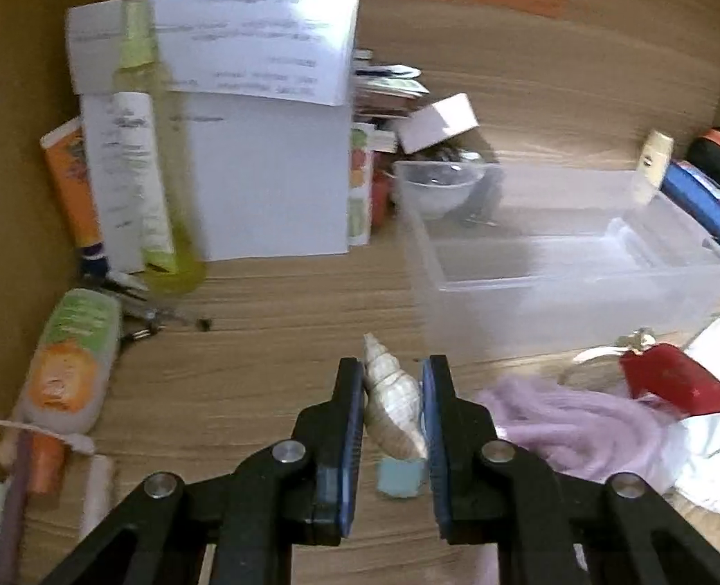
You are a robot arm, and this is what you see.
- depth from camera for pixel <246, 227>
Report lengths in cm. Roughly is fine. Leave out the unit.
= 34
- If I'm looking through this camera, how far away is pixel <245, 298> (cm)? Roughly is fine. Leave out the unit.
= 32
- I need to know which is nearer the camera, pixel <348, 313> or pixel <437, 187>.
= pixel <348, 313>
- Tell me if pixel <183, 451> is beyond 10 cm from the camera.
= yes
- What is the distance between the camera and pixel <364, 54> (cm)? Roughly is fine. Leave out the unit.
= 33
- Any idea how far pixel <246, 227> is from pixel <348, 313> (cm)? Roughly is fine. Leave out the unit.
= 11
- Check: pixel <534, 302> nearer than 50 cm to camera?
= yes
